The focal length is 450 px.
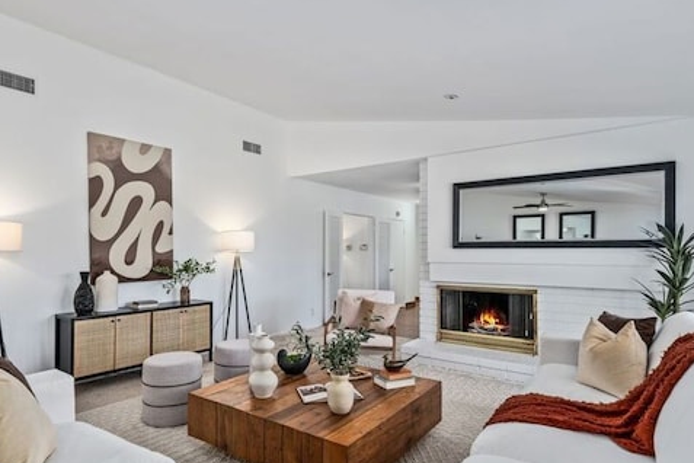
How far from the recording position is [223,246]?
17.2ft

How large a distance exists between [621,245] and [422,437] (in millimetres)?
2869

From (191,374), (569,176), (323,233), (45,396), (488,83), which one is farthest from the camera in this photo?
(323,233)

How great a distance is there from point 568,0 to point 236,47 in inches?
97.0

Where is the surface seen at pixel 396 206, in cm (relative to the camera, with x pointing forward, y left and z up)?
(943, -100, 53)

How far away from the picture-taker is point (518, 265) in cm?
497

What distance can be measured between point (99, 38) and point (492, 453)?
4.35 meters

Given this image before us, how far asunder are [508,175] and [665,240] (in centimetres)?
154

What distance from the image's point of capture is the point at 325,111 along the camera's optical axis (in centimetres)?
544

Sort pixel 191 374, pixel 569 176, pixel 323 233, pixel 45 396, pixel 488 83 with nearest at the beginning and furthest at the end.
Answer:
1. pixel 45 396
2. pixel 191 374
3. pixel 488 83
4. pixel 569 176
5. pixel 323 233

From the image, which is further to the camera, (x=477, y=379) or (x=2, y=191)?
(x=477, y=379)

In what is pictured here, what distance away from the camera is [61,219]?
3953mm

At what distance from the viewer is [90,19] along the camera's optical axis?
3499 mm

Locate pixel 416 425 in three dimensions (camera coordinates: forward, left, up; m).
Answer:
(2.73, -0.41, -1.17)

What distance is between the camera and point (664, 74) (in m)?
3.24

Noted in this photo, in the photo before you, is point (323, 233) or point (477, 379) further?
point (323, 233)

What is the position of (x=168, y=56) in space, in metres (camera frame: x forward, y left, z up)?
(4.15, 1.71, 1.66)

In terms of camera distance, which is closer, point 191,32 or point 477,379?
point 191,32

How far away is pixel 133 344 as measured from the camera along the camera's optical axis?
4.02 meters

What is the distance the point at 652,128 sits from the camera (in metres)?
4.37

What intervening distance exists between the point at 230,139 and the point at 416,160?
2.36 metres

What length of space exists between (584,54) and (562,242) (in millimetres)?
2226

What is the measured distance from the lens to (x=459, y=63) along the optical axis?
3.40m
